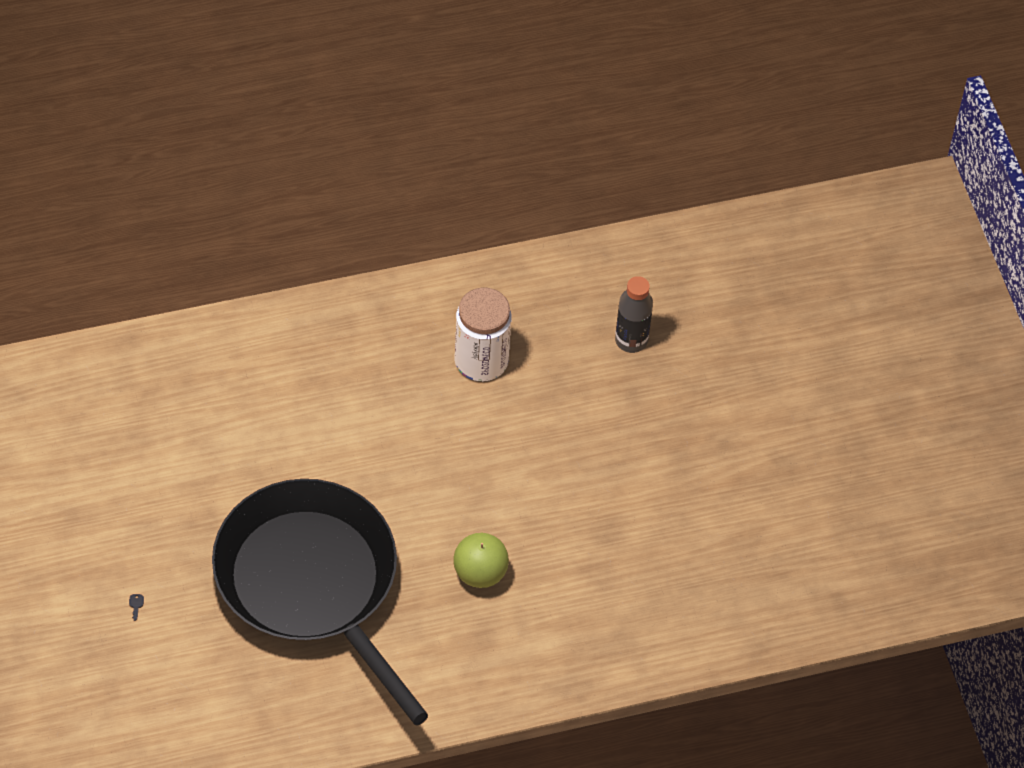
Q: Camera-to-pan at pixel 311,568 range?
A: 4.40 m
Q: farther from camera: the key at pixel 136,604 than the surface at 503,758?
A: no
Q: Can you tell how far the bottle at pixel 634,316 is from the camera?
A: 4.53 m
